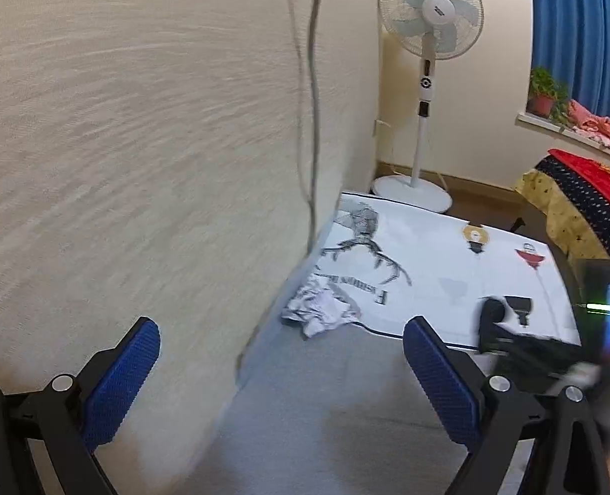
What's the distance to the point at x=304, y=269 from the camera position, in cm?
41.8

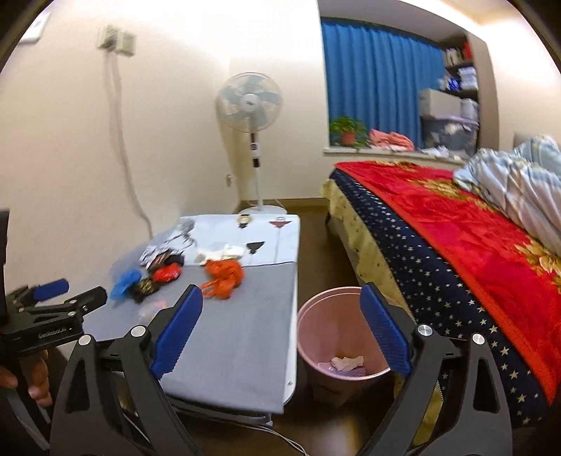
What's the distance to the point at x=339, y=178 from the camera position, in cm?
105.5

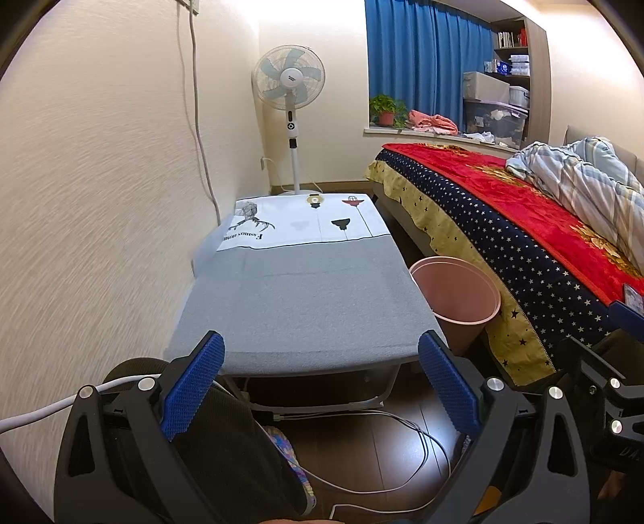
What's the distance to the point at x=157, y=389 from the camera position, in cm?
6.2

